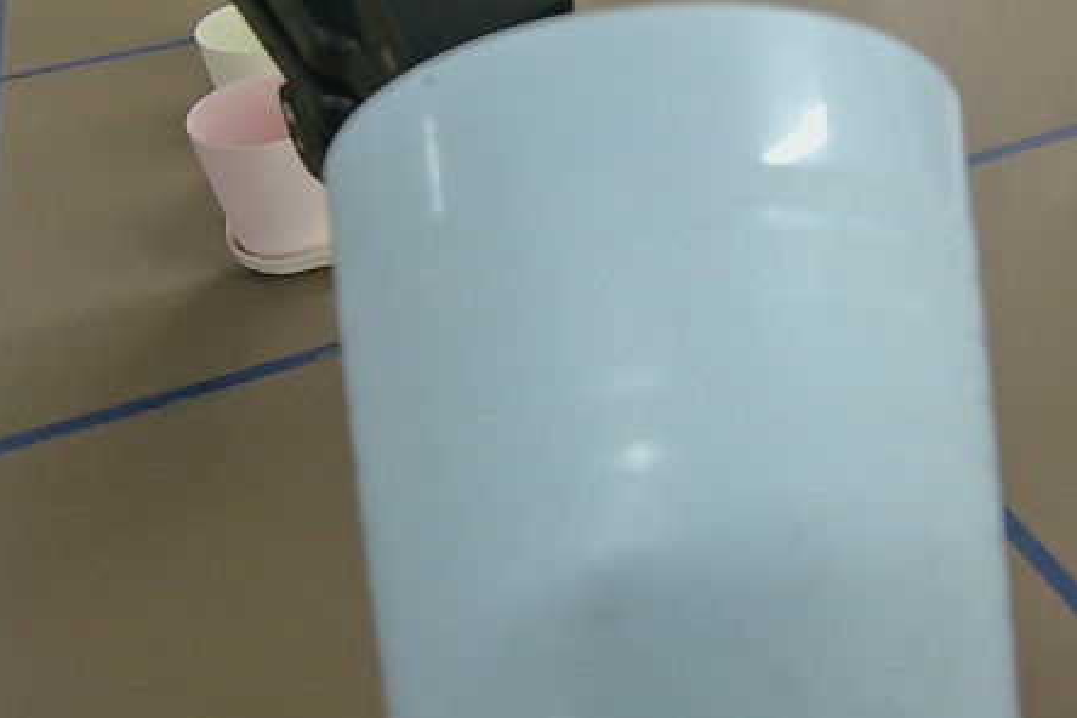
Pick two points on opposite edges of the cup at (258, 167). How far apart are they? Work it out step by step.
Real span ≈ 10.5 cm
Edge pixels: (229, 86), (294, 269)
Span in the image = √((294 − 229)² + (269 − 86)²) = 194 px
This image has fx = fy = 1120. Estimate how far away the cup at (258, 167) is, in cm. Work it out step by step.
Distance = focal length × real span / span in the image = 1120 × 10.5 / 194 = 60.6 cm
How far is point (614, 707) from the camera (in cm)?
11.9
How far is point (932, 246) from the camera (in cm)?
13.9
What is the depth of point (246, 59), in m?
0.65
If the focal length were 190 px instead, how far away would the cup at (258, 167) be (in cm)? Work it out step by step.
Distance = focal length × real span / span in the image = 190 × 10.5 / 194 = 10.3 cm
